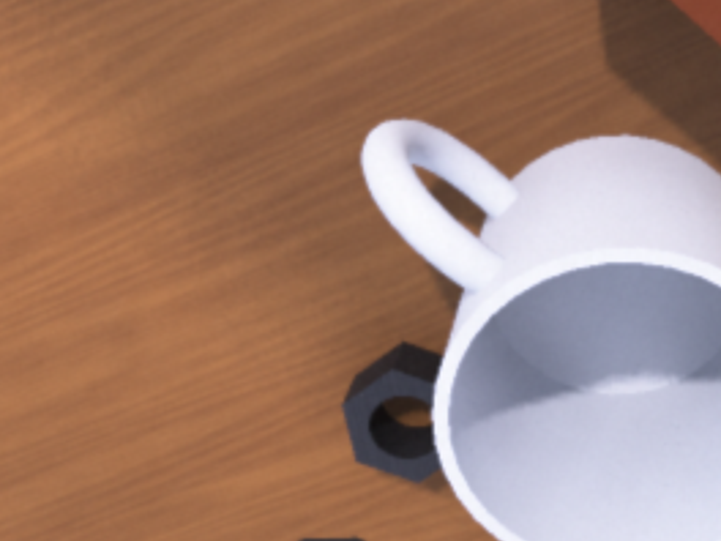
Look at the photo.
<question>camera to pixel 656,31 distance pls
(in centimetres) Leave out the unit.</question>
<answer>24.7</answer>
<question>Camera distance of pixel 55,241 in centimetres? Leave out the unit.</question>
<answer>30.8</answer>
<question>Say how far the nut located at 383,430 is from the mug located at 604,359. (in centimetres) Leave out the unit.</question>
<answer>6.7</answer>
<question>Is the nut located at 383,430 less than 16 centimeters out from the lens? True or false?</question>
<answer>false</answer>
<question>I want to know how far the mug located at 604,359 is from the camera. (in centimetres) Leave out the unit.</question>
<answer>28.2</answer>
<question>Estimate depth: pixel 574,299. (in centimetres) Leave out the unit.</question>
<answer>27.7</answer>
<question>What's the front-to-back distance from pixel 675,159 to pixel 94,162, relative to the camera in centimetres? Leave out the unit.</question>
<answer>4.9</answer>
